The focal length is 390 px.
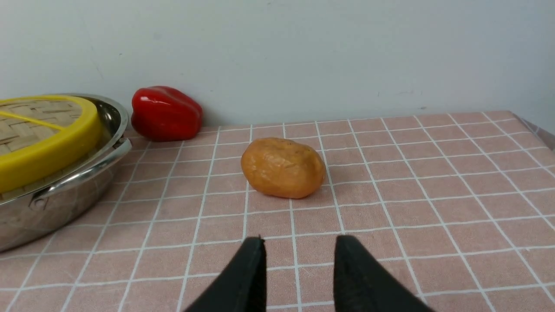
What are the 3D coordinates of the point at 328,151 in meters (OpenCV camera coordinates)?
(0.062, -0.010, 0.478)

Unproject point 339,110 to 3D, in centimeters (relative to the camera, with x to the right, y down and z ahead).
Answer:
(8.8, -7.0, 55.7)

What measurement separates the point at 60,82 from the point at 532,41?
2.045 feet

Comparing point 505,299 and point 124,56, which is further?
point 124,56

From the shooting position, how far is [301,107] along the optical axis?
556 mm

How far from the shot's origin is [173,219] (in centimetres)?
38.8

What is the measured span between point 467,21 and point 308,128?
0.234 meters

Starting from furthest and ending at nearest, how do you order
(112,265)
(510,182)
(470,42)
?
(470,42)
(510,182)
(112,265)

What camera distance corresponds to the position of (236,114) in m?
0.564

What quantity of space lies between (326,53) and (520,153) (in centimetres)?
25.6

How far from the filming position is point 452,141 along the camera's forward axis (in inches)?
18.82

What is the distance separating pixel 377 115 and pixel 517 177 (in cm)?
20.3

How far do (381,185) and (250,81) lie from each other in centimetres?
23.2

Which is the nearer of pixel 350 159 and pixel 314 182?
pixel 314 182

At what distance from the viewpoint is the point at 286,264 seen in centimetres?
9.5

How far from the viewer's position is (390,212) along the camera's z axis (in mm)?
376

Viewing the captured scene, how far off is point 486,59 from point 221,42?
1.123 ft

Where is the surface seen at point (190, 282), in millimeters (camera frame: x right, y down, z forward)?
(-71, 100, 320)

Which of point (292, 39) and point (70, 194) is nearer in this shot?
point (70, 194)

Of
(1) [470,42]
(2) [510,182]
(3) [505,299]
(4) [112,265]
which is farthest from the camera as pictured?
(1) [470,42]

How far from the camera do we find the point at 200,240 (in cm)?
36.1

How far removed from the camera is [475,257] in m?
0.323

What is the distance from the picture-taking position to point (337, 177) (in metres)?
0.430
